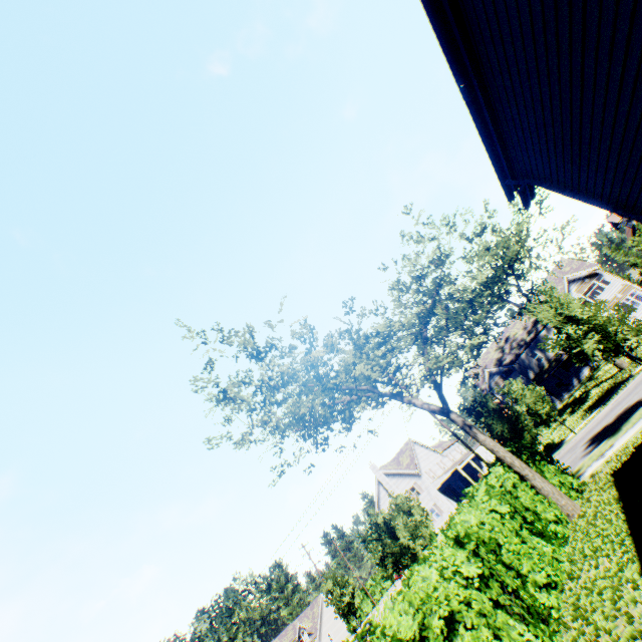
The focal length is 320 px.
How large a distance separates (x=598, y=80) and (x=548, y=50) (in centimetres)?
84

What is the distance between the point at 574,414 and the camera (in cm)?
3106

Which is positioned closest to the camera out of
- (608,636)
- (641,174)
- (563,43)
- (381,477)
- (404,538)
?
(563,43)

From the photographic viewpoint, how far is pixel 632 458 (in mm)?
10547

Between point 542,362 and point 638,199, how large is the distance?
42.1 meters

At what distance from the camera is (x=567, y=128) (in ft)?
19.6

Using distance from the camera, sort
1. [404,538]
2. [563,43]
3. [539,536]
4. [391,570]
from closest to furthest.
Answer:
[563,43] < [539,536] < [404,538] < [391,570]

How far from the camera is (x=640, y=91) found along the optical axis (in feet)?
14.3

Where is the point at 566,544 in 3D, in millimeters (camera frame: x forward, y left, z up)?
(9383, -7169, -6524)

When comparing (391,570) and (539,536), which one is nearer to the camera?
(539,536)

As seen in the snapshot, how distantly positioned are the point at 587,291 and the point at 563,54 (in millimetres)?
58552

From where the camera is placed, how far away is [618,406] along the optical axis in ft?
70.9

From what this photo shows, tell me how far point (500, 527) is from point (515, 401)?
2395cm

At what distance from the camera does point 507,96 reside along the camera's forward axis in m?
6.08

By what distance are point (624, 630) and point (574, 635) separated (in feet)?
3.74

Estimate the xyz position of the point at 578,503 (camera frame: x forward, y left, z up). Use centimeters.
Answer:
(1132, -907, -642)

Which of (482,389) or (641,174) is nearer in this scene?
(641,174)

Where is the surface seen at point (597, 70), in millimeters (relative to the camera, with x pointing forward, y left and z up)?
(4445, -3827, 3466)

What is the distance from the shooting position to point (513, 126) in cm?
692

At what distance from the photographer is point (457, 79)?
564cm

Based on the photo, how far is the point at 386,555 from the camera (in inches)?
926

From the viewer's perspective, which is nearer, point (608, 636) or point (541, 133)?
point (608, 636)

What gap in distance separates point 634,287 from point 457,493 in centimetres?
3496
